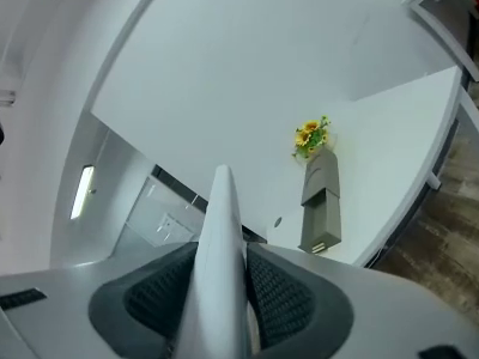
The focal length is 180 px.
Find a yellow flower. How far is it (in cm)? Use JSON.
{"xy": [310, 137], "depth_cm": 74.4}
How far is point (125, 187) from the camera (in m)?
3.412
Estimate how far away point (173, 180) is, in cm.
363.0
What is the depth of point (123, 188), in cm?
341.8
